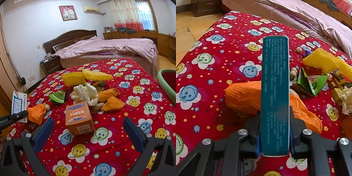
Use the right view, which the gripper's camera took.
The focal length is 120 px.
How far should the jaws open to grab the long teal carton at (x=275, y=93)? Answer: ~20mm
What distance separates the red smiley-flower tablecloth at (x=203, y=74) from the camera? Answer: ~164mm
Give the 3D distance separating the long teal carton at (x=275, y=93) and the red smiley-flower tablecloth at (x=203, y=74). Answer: ~139mm
